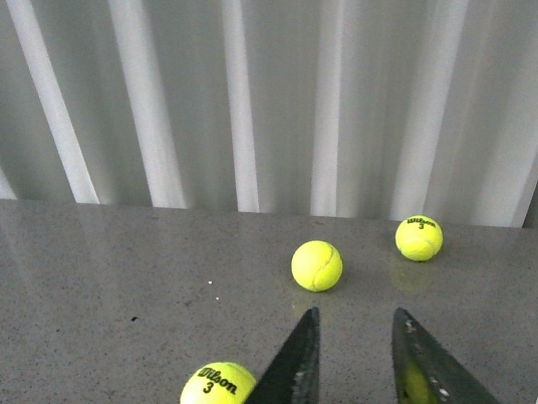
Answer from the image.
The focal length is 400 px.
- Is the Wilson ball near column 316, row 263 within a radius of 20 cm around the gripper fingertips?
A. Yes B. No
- B. No
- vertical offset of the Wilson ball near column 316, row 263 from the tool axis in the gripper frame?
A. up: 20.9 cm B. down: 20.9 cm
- B. down: 20.9 cm
